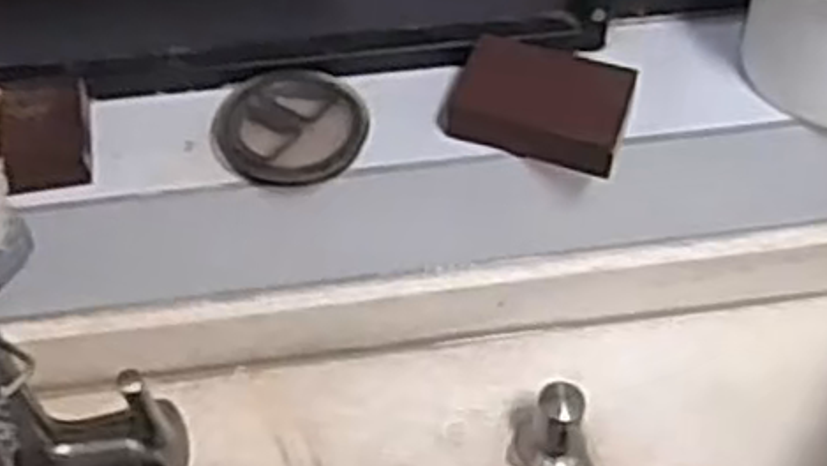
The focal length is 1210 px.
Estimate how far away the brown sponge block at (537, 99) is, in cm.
67.1
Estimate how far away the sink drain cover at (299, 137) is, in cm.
67.0
